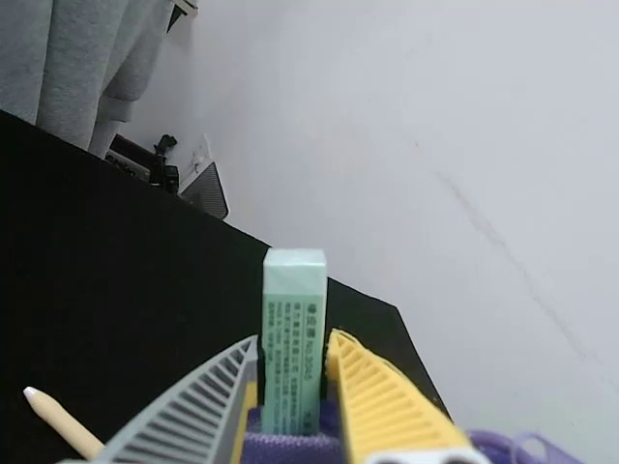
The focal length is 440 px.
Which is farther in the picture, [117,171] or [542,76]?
[542,76]

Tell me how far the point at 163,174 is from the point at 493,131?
941mm

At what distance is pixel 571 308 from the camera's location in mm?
600

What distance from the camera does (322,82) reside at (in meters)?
1.048

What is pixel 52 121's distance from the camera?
1.526ft

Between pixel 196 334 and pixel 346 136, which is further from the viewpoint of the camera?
pixel 346 136

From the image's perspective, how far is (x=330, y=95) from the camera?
1019 mm

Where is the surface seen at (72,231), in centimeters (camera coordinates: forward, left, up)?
(36.3, 18.7, -0.3)

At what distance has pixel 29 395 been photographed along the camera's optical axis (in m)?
0.259

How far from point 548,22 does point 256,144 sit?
679mm

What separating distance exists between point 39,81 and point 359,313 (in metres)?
0.481

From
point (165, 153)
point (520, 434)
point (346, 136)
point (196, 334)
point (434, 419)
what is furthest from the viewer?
point (165, 153)

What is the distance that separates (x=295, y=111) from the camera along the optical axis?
3.551 ft

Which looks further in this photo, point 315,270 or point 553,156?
point 553,156

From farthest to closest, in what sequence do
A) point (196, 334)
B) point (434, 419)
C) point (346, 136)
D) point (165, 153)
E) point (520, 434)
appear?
1. point (165, 153)
2. point (346, 136)
3. point (520, 434)
4. point (196, 334)
5. point (434, 419)

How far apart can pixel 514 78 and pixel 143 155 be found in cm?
107.2

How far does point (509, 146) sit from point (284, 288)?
707mm

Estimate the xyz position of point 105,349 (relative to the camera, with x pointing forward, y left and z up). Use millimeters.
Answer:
(317, 139, -87)

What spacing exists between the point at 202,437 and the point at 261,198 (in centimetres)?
100.0

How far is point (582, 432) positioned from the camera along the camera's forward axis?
1.813 feet

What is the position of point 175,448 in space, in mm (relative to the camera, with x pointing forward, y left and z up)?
(80, 23, -40)

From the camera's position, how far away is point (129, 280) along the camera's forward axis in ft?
1.225

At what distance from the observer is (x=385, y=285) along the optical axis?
2.622 feet
